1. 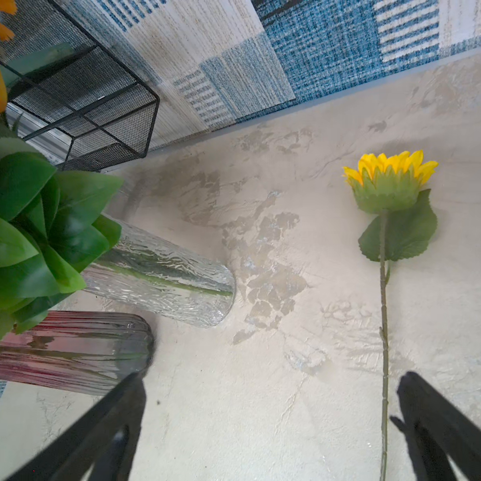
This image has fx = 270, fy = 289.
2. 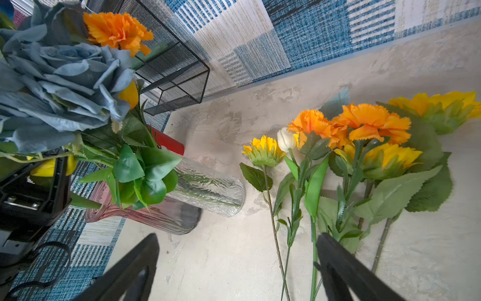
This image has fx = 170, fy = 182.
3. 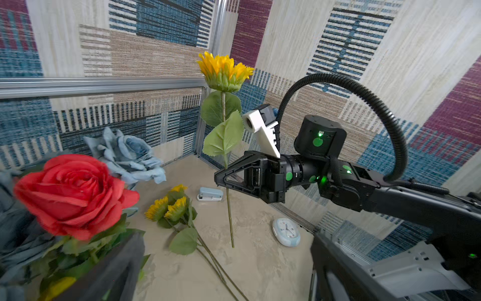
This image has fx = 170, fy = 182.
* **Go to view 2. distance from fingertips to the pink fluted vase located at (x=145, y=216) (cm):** 33.4
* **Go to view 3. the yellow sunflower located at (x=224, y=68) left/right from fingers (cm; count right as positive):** -1.1
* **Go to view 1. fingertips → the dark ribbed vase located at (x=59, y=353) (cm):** 32.9
